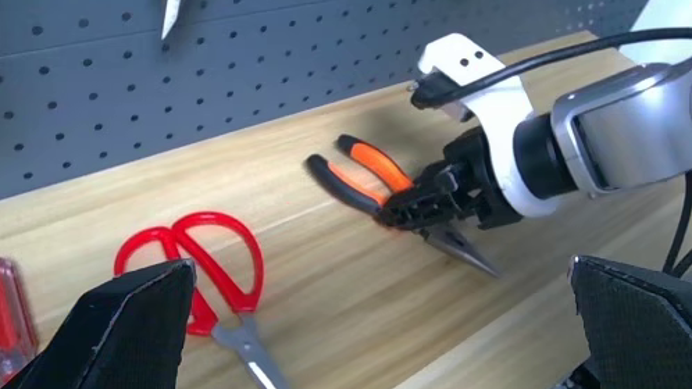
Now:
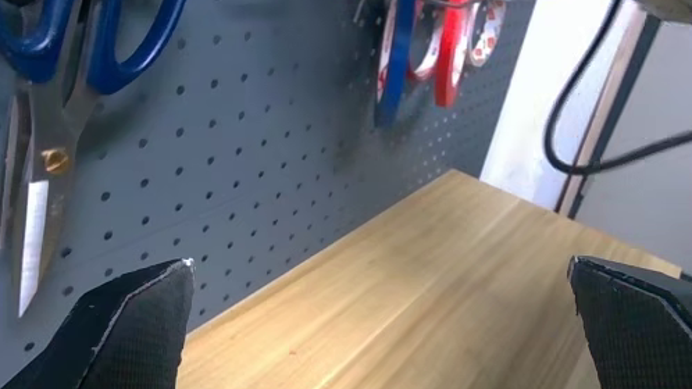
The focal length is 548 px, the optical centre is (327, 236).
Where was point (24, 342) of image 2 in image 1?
[164, 73]
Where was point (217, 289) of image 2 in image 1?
[321, 82]
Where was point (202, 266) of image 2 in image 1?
[310, 55]
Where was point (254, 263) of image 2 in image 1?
[360, 67]
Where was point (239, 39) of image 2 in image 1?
out of view
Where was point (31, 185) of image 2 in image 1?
out of view
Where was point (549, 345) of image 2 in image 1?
[619, 202]
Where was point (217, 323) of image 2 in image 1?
[317, 112]
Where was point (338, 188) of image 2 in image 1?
[453, 15]
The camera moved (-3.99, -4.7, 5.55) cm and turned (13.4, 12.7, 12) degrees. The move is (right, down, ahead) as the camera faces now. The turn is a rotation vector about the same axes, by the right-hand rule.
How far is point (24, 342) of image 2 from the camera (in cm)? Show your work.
Match in image 1: (164, 73)
Lens distortion: small
Without the rotation = (164, 73) rotated by (-13.4, -12.7, -12) degrees = (9, 248)
Shift in y = 248 - 342 = -94 px
Pixels from centre = 248 - 236 = 12 px
Depth = (focal length * move down - pixels from centre * move ahead) / shift = (548 * (-4.7) - 12 * 5.55) / (-94) = (-2575.6 - 66.6) / (-94) = -2642.2 / (-94) = 28.1 cm
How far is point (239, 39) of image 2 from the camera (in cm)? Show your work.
Match in image 1: out of view, so can't triangulate
Estimated depth ~ 30.2 cm
